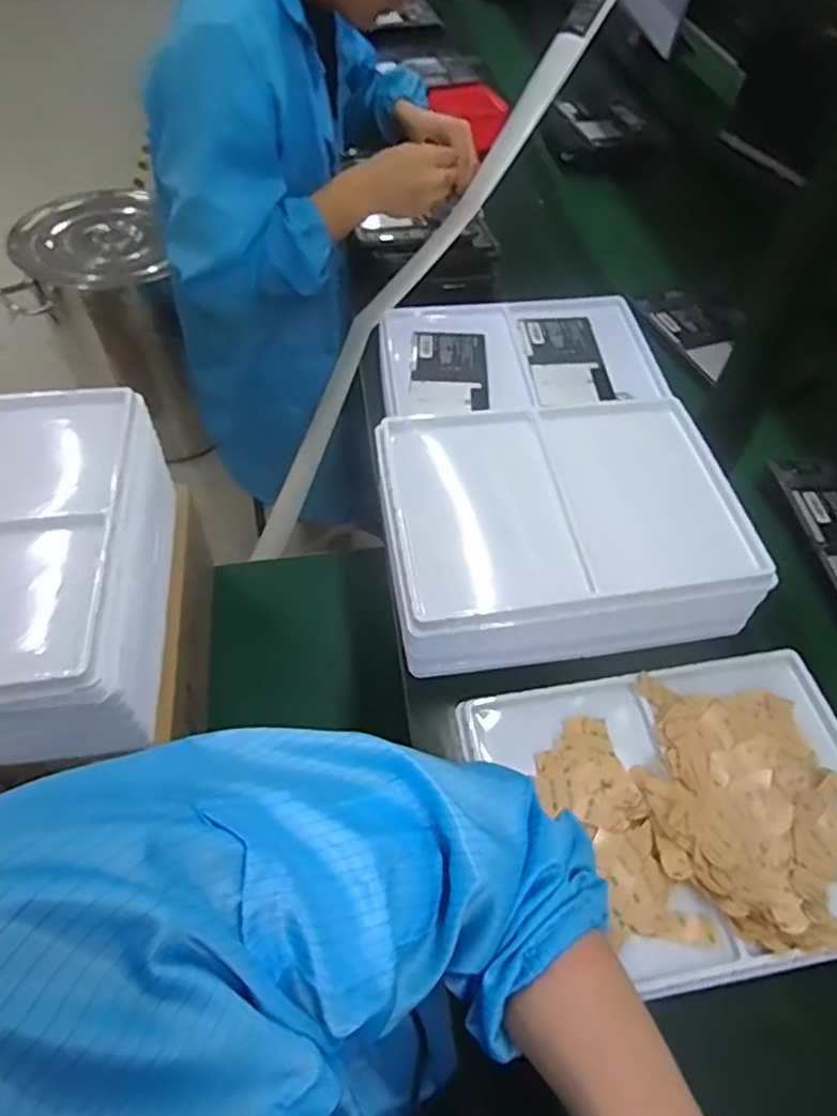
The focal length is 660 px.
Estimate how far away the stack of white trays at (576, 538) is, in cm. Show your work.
Edges: (395, 604), (770, 556)
Actual span: about 37.0 cm
Apparent span = sqrt((770 - 395)^2 + (604 - 556)^2) = 378 px
Distance = focal length * actual span / apparent span = 660 * 37.0 / 378 = 64.6 cm
